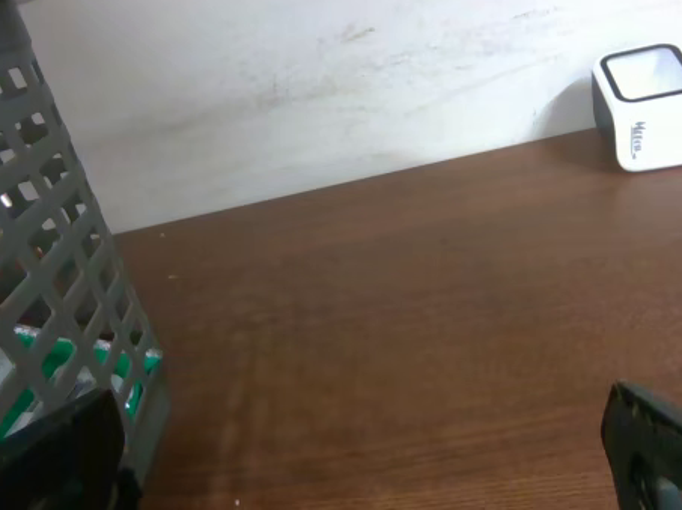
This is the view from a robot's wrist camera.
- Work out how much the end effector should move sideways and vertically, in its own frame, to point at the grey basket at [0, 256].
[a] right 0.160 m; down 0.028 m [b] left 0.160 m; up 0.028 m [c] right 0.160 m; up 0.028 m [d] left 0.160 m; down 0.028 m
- [d]
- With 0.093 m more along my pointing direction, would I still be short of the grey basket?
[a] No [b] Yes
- [b]
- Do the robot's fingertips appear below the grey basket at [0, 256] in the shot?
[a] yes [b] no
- [a]
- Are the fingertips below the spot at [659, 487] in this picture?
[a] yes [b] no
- [b]
